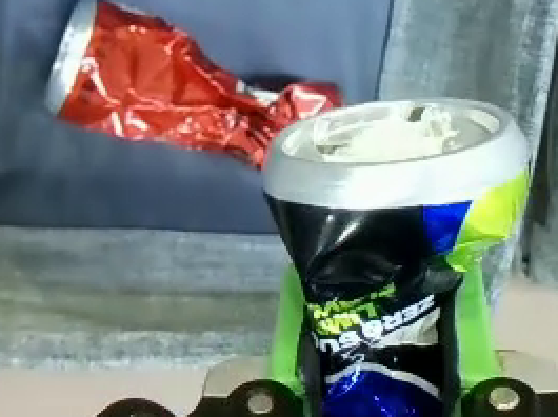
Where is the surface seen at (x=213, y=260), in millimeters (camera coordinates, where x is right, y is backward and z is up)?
(-33, -383, -26)

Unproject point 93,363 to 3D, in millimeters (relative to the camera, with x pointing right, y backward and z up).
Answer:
(-74, -298, -63)

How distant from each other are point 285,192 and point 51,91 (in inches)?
7.88

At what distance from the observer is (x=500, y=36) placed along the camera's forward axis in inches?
13.52

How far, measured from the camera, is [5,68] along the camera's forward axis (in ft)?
1.065

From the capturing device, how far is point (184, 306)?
35.9 cm

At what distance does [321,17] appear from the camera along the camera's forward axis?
0.365 metres

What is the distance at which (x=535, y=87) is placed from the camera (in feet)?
1.066

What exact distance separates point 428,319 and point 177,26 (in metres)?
0.251

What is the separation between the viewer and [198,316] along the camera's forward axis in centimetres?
34.8

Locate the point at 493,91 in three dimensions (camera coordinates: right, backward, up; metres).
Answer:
(0.102, -0.351, 0.055)

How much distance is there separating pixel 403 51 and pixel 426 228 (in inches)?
10.92

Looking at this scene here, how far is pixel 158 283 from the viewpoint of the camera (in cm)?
37.4

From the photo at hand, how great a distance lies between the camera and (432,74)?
0.391 m

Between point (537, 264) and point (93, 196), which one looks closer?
point (93, 196)

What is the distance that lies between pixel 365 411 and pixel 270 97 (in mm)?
223

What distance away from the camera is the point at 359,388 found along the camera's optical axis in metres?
0.124

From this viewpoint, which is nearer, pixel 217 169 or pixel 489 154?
pixel 489 154

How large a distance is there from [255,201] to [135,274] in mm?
70

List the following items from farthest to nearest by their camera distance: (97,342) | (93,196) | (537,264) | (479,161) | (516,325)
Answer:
1. (516,325)
2. (537,264)
3. (93,196)
4. (97,342)
5. (479,161)

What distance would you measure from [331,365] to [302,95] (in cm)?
21.9

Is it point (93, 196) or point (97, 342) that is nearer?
point (97, 342)

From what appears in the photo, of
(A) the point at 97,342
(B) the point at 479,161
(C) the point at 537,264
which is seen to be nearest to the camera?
(B) the point at 479,161
